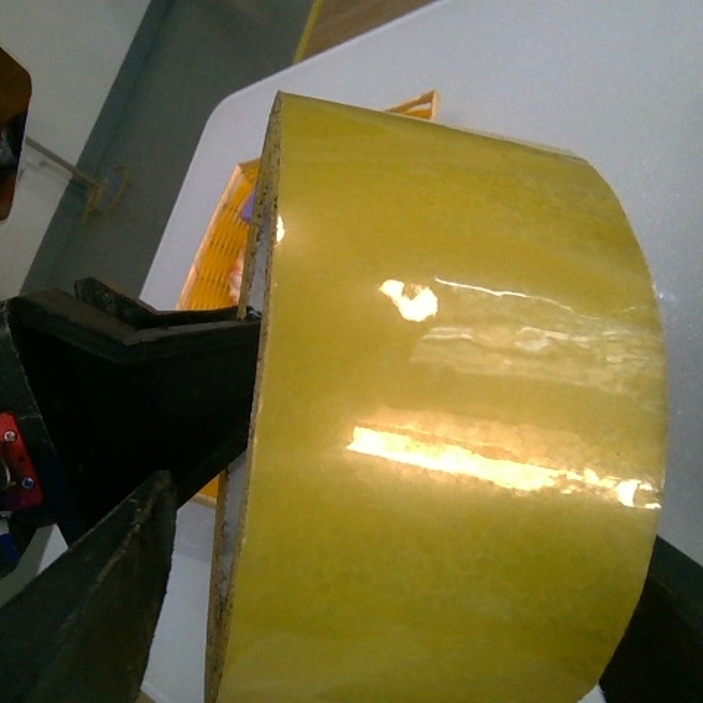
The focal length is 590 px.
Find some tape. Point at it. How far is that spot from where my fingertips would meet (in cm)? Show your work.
Where the fingertips would meet: pixel (357, 489), depth ≈ 10.0 cm
Tape: pixel (459, 412), depth ≈ 6.7 cm
Ahead = object depth - fingertip depth = 6.7 - 10.0 = -3.3 cm
Right of the fingertips ≈ 0.9 cm
Down from the fingertips ≈ -1.6 cm
Distance = sqrt(ahead^2 + right^2 + down^2) = sqrt((-3.3)^2 + 0.9^2 + (-1.6)^2) = 3.8 cm
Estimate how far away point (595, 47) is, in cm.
49.7
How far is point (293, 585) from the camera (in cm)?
6.6
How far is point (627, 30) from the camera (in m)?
0.48
